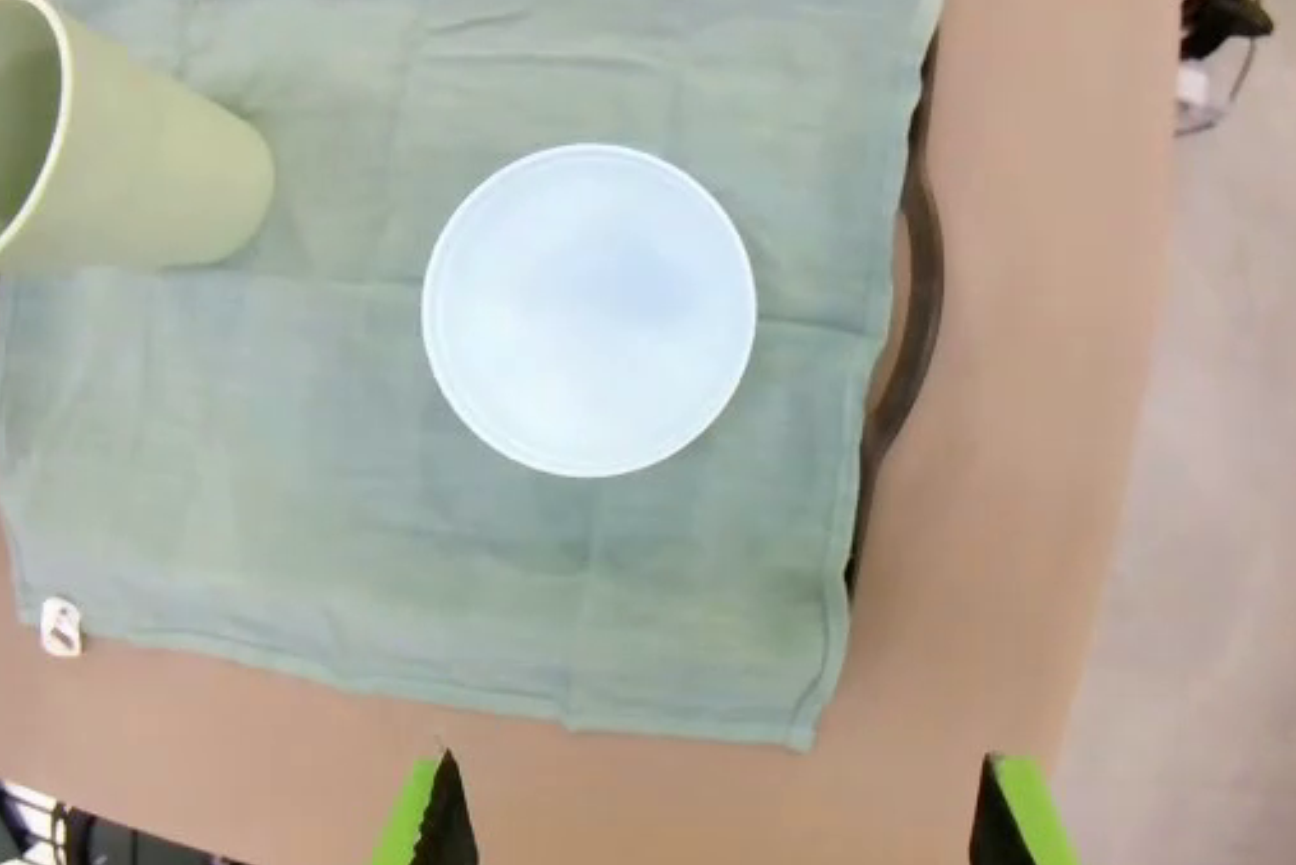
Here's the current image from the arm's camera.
How far does the blue bowl located at column 590, row 310 lie from the point of view of this shot? 30.6 cm
How much jaw opening does the blue bowl located at column 590, row 310 require? 11.4 cm
